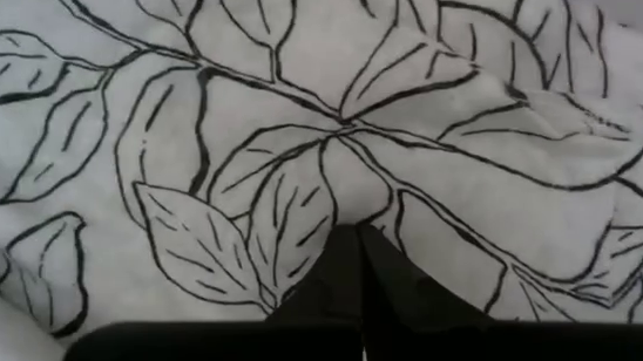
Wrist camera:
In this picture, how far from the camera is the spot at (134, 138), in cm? 11 centimetres
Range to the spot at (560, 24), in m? 0.11 metres
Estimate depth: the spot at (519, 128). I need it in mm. 107 millimetres
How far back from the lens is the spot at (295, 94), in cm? 11 centimetres
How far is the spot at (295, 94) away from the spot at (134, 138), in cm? 5 centimetres
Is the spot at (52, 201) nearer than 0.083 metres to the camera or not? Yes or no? no
